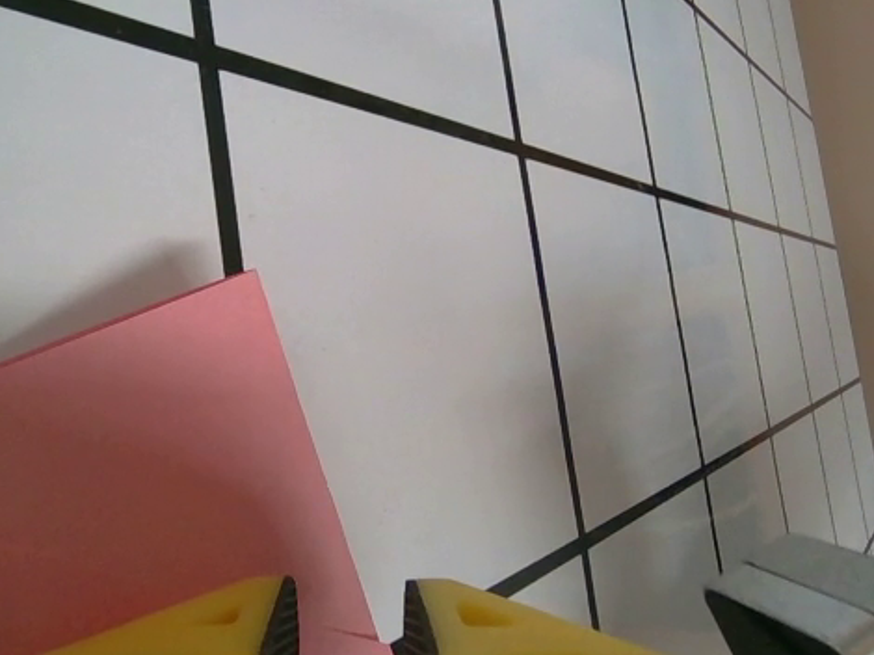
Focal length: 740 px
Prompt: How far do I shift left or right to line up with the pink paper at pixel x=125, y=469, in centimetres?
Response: Roughly 2.8 cm to the left for the pink paper at pixel x=125, y=469.

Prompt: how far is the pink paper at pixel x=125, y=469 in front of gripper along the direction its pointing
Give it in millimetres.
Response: The pink paper at pixel x=125, y=469: 6 mm.

